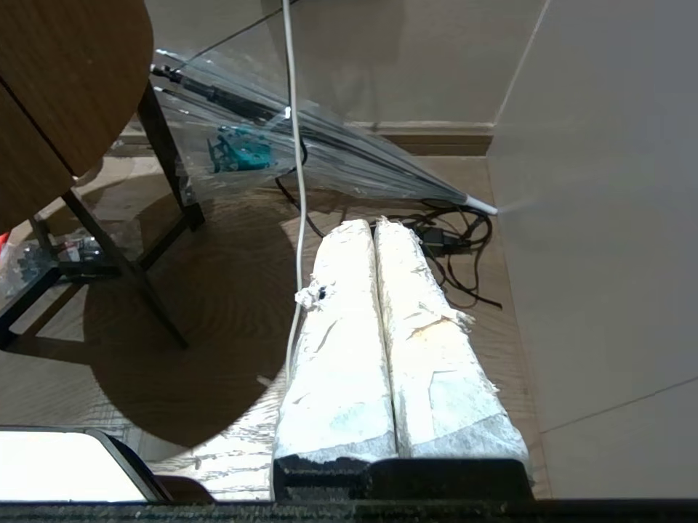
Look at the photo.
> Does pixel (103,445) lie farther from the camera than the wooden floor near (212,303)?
no
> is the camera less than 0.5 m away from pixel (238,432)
no
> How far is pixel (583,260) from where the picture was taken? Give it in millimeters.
It's roughly 558 mm from the lens.
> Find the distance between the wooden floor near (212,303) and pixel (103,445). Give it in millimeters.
Somewhere around 353 mm.
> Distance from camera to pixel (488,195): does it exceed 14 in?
yes
